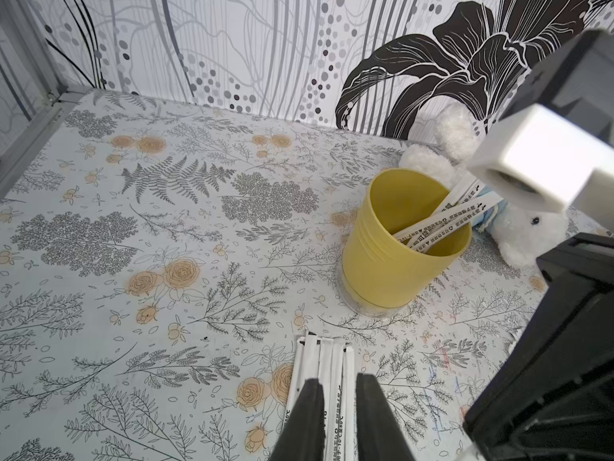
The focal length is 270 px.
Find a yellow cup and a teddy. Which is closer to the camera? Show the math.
Yellow cup: at (386, 273), depth ≈ 27.6 cm
Teddy: at (527, 233), depth ≈ 44.7 cm
Compare the depths: 27.6 < 44.7
Answer: yellow cup
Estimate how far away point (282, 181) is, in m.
0.472
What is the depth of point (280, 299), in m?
0.350
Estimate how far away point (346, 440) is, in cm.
27.7
